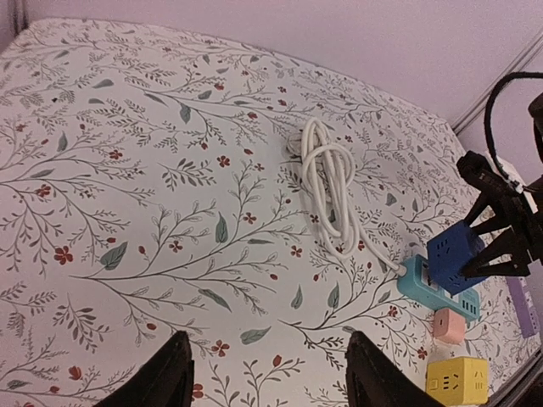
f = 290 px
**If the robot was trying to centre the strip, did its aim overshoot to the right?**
no

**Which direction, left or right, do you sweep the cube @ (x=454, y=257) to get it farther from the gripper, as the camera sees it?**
right

